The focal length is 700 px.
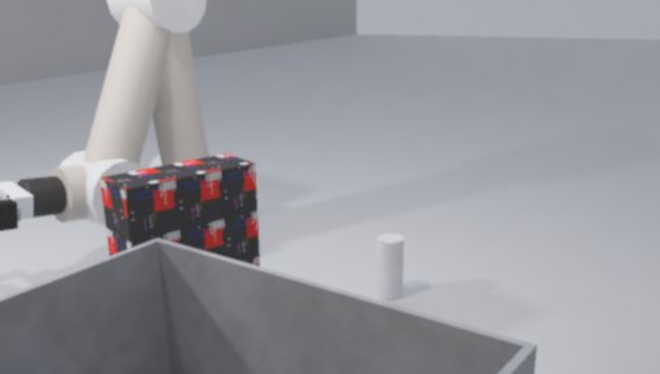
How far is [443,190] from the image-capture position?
1.439m

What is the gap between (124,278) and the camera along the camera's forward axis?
65.2 cm

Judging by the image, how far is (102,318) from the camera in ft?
2.086

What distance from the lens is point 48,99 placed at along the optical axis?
275.8 cm

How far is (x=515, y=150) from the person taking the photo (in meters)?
1.764

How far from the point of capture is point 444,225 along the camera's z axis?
1.233 m

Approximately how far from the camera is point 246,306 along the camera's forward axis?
62.7 centimetres
